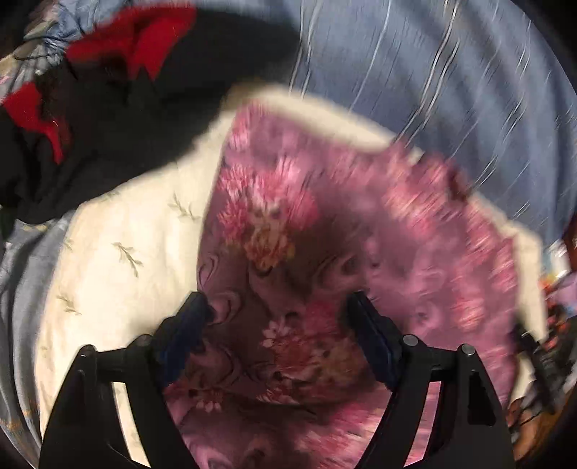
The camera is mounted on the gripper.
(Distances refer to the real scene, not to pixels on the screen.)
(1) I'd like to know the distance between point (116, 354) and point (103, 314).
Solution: 2.5 in.
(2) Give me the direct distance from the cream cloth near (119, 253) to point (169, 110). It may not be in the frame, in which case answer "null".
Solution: 4.4 in.
